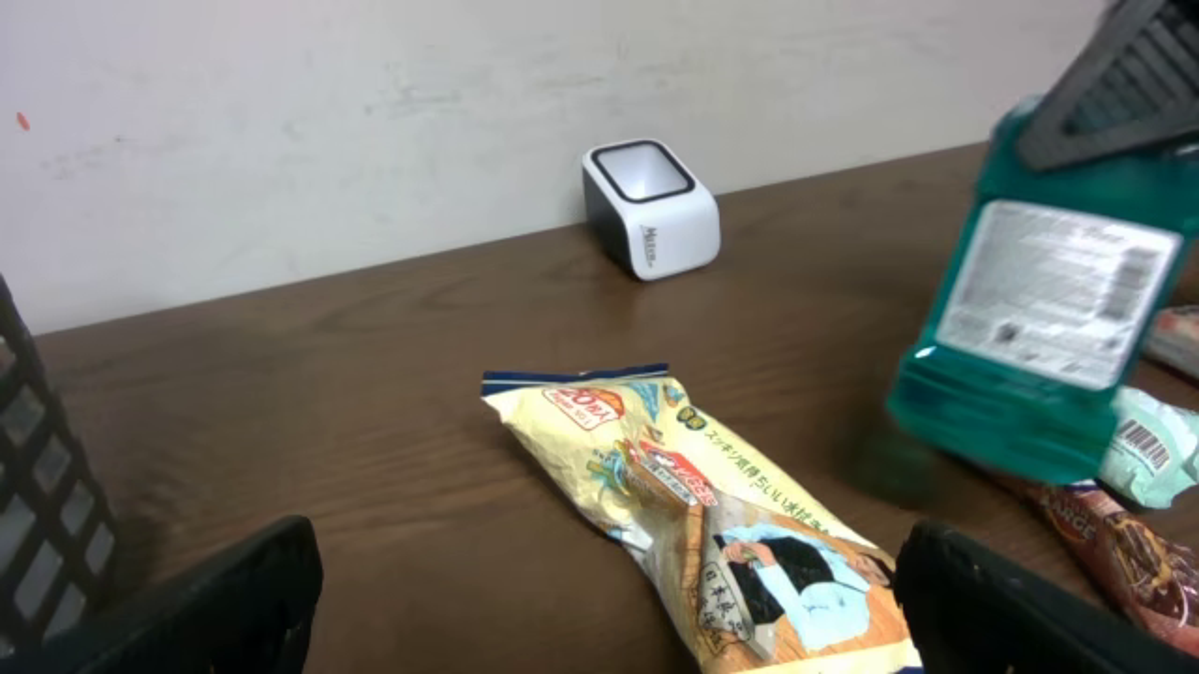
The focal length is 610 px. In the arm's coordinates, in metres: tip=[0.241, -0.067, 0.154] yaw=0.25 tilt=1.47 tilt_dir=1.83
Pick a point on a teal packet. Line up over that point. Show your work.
Teal packet: at (1151, 470)
Spot straight below the gripper: below the picture
Offset right in the picture ≈ 0.253 m
Offset up in the picture ≈ 0.148 m
Picture right, in the arm's axes = (cos(yaw), sin(yaw)) = (cos(0.25), sin(0.25)) = (0.969, 0.247)
Picture up, in the arm's axes = (-sin(yaw), cos(yaw)) = (-0.247, 0.969)
Move = offset right · picture right + offset up · picture up = 0.253 · (0.969, 0.247) + 0.148 · (-0.247, 0.969) = (0.209, 0.206) m
New position = tip + move = (0.241, -0.067) + (0.209, 0.206) = (0.450, 0.139) m
Length of the move = √(0.209² + 0.206²) = 0.293 m
Already lined up (within 0.02 m)? 0.293 ≥ 0.02, so no
